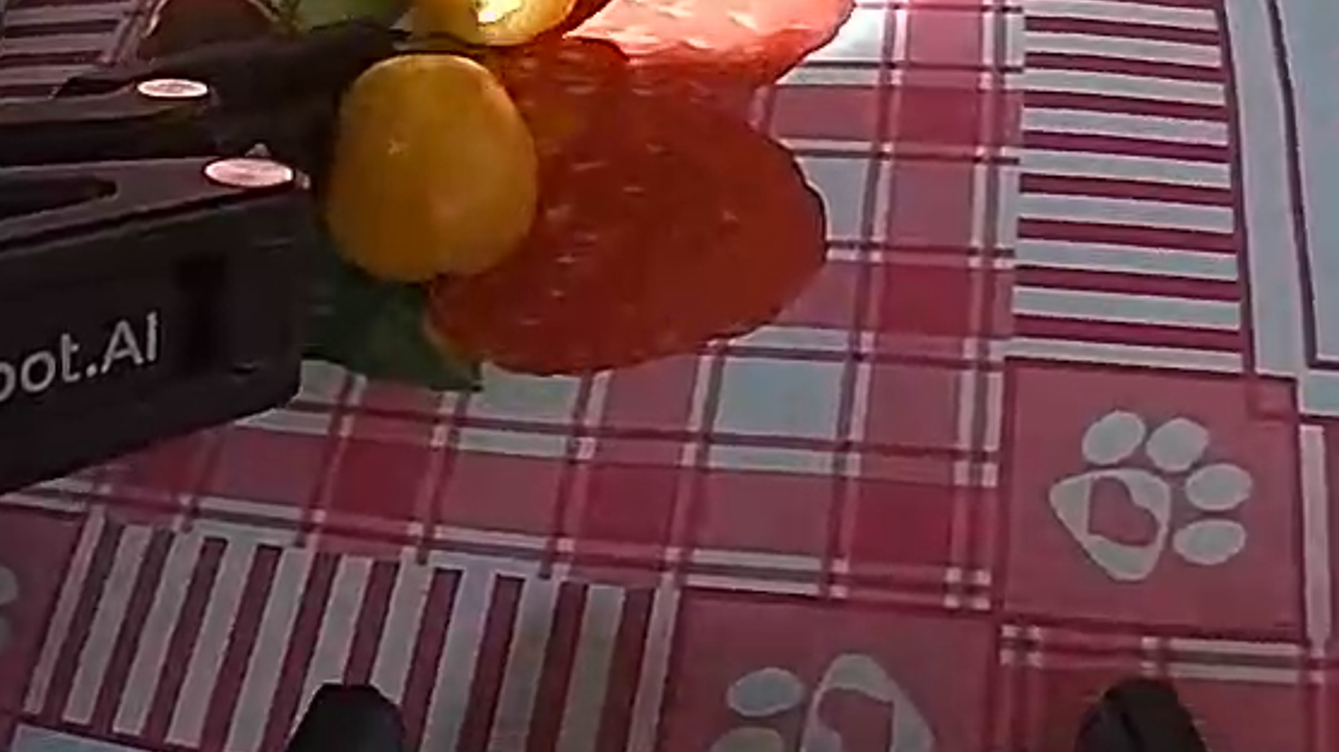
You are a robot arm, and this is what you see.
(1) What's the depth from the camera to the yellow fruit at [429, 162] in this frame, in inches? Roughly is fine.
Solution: Approximately 6 in
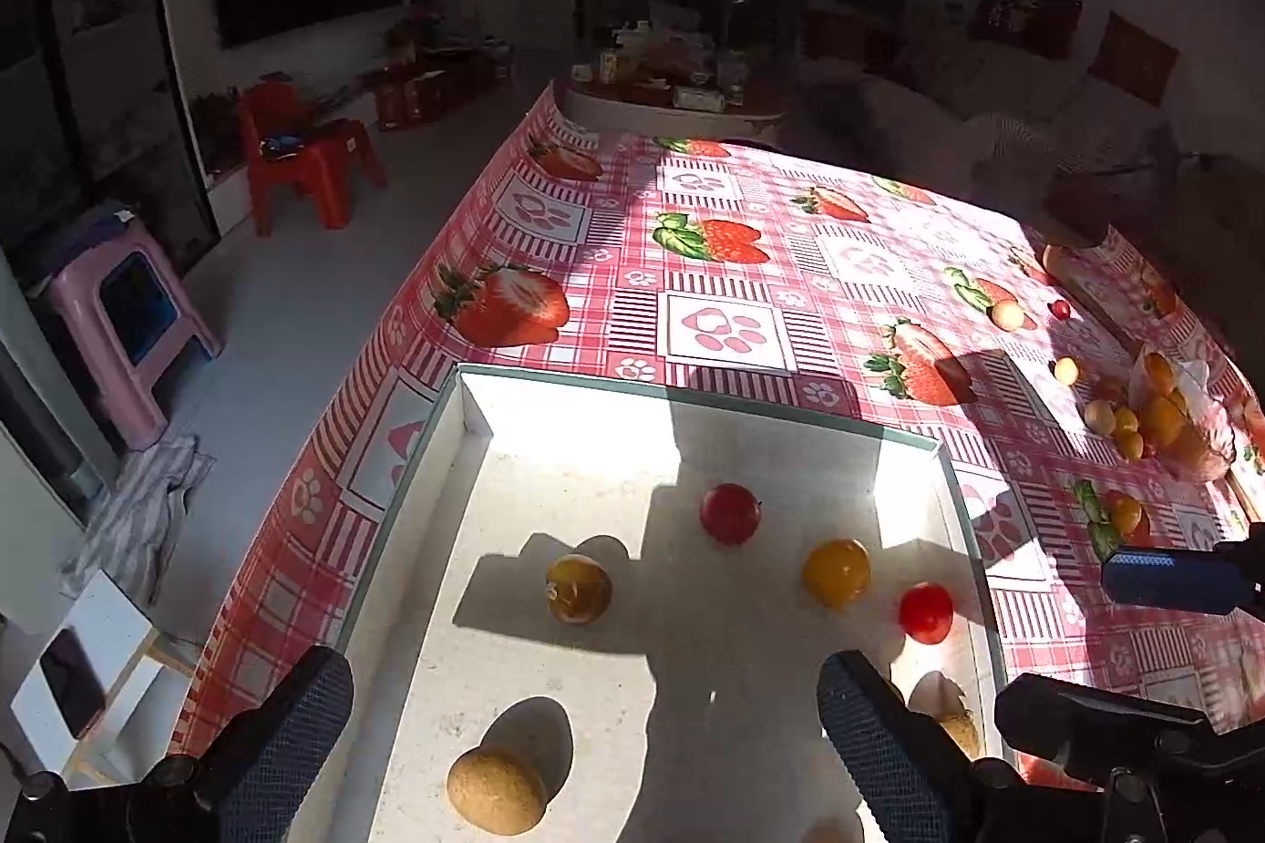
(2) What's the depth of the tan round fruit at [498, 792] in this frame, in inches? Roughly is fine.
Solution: Approximately 5 in
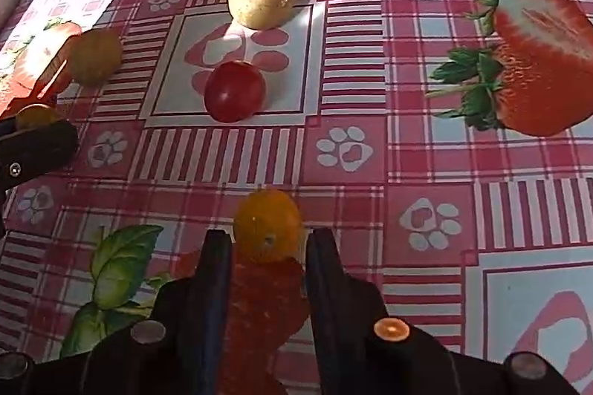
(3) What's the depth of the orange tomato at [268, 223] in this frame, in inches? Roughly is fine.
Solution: Approximately 5 in
